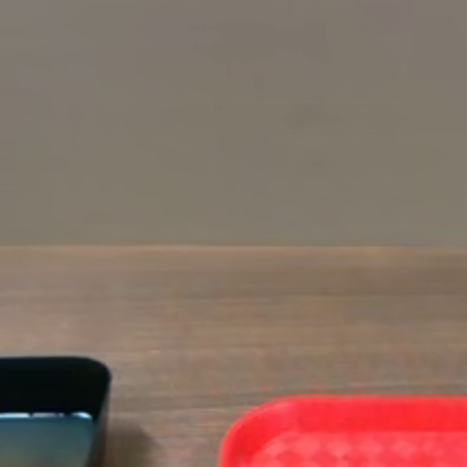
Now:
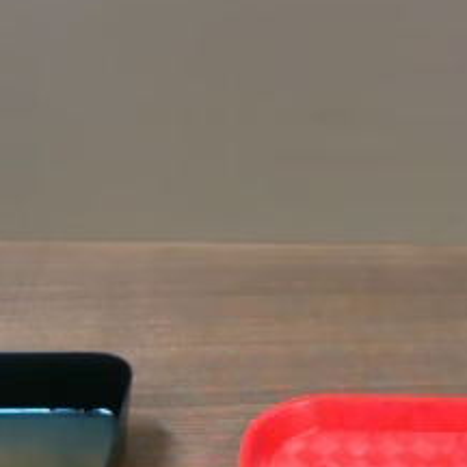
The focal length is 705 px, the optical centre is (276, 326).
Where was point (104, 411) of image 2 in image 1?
[83, 415]
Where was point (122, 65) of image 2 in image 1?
[98, 67]
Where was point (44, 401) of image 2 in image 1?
[22, 405]
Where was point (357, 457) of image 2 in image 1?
[338, 457]
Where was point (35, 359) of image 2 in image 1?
[13, 364]
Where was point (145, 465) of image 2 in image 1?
out of view
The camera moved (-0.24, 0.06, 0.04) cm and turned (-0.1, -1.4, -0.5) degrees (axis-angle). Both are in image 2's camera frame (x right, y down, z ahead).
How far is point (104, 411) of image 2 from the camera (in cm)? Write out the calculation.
In image 1: (83, 415)
Lens distortion: small
Without the rotation = (83, 415) rotated by (0.1, 1.4, 0.5) degrees = (101, 412)
Parallax in x = 101 − 104 = -3 px, too small to triangulate
Depth ≈ 39.4 cm
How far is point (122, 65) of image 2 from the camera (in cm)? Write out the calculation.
In image 1: (98, 67)
Lens distortion: small
Without the rotation = (98, 67) rotated by (0.1, 1.4, 0.5) degrees = (118, 66)
Parallax in x = 118 − 122 = -4 px, too small to triangulate
Depth ≈ 53.3 cm
